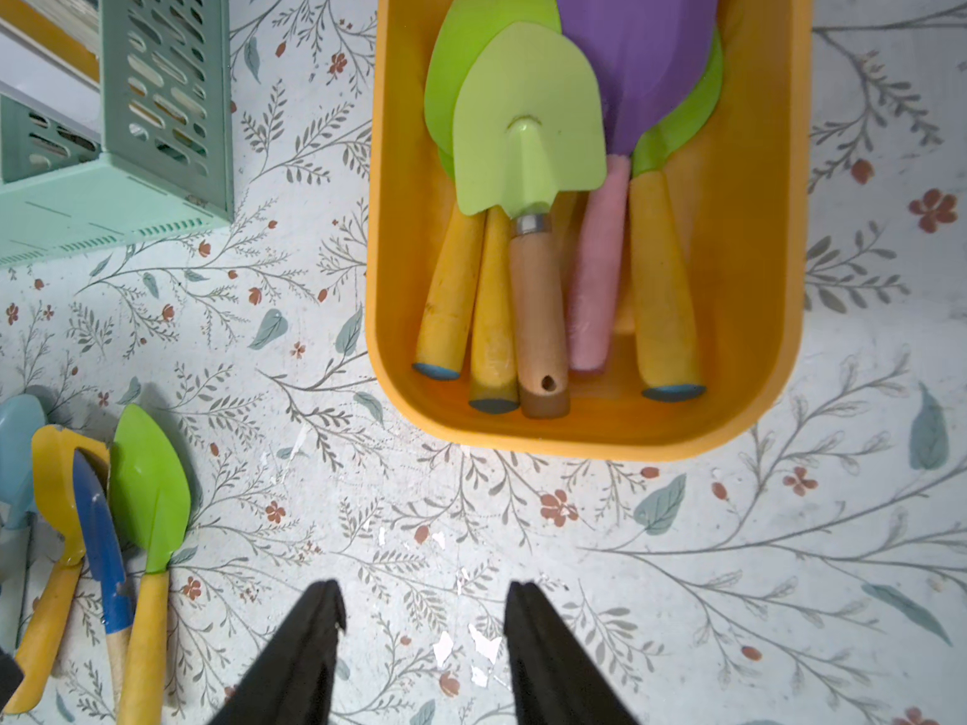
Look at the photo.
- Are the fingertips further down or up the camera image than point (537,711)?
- up
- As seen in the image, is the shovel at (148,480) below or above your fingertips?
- above
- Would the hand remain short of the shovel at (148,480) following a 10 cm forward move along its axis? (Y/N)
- Y
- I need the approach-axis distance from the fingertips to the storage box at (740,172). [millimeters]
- 131 mm
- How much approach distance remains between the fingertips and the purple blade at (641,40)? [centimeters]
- 17.7 cm
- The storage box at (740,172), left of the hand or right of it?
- right
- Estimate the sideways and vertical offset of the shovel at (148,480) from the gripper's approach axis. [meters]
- 0.201 m left and 0.115 m down
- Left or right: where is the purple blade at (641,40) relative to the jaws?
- right
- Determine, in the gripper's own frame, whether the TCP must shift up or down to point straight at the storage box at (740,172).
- up
